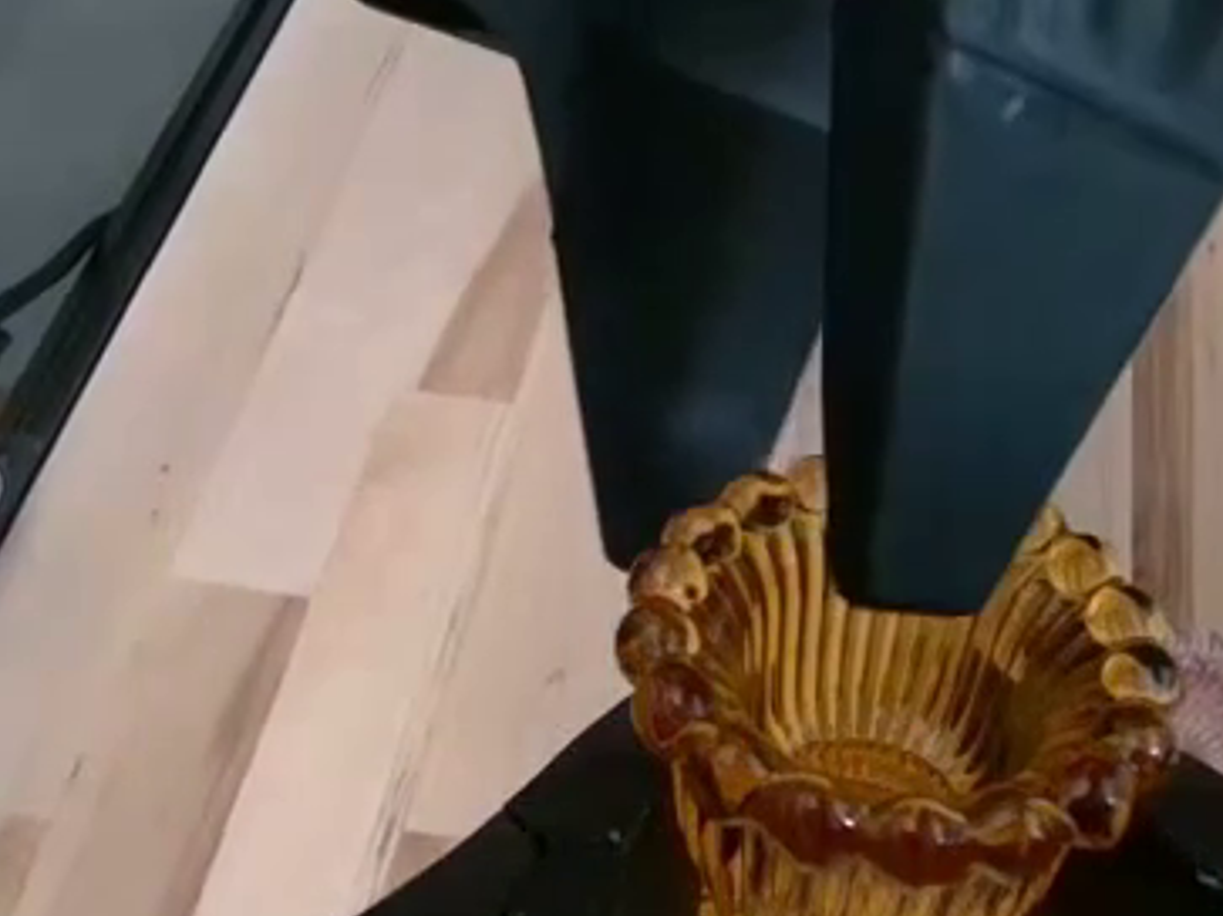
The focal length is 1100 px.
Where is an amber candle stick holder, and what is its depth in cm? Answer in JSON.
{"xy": [901, 752], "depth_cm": 9.8}
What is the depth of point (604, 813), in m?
0.073
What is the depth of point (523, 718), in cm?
28.7
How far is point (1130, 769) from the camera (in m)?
0.077
